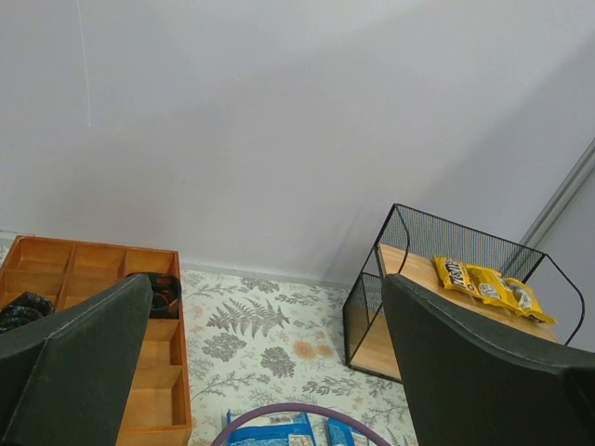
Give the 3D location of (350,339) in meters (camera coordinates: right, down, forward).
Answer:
(0.092, 0.207, 0.713)

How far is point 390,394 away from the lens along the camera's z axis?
26.00 inches

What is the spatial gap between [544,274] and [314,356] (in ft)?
1.948

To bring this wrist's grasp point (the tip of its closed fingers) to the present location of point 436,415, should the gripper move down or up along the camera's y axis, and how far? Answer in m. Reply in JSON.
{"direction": "down", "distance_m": 0.029}

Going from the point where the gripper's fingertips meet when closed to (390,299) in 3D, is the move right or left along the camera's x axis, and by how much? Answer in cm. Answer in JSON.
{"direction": "right", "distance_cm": 4.3}

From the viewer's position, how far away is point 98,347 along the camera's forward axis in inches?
3.82

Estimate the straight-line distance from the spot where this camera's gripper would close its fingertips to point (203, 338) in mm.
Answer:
526

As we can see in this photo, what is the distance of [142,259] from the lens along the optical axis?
0.693 meters

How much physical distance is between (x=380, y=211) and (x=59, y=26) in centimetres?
63.2

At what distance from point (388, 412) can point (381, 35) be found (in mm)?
593

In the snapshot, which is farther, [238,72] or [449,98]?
[449,98]

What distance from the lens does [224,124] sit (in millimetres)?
660

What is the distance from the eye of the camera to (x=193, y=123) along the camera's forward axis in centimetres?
64.6

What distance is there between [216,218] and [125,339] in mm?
644

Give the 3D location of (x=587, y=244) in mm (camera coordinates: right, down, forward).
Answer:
(597, 46, 853)

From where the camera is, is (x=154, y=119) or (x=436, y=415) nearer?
(x=436, y=415)

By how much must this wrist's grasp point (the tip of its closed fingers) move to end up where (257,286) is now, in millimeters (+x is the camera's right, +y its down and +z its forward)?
(-70, 105, 636)

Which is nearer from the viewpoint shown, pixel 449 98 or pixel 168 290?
pixel 168 290

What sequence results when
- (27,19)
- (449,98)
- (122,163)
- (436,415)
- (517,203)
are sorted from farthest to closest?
(517,203) > (449,98) > (122,163) > (27,19) > (436,415)

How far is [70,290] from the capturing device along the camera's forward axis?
23.63 inches

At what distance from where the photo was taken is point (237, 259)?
813 millimetres

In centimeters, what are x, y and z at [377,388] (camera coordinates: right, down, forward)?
(13.1, 27.4, 66.1)

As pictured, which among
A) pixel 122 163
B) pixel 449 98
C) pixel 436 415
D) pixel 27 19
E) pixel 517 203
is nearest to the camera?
pixel 436 415

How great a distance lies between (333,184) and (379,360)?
1.080ft

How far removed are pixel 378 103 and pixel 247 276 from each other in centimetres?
40.9

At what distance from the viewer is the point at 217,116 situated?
25.57 inches

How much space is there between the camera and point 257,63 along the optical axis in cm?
62.1
